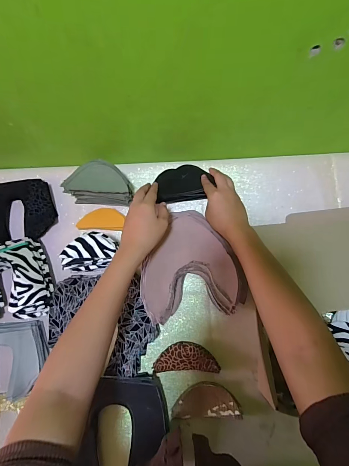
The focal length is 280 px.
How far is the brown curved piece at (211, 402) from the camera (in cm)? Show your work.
Edges: (170, 413), (242, 411)
True span ~ 12.7 cm
Span in the image = sqrt((242 - 170)**2 + (413 - 411)**2) = 72 px
Distance from the camera = focal length * true span / span in the image = 280 * 12.7 / 72 = 49.4 cm
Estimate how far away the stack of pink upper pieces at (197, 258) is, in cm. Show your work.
Edges: (172, 212), (172, 316)
True span ~ 19.8 cm
Span in the image = 316 - 212 = 104 px
Distance from the camera = focal length * true span / span in the image = 280 * 19.8 / 104 = 53.3 cm
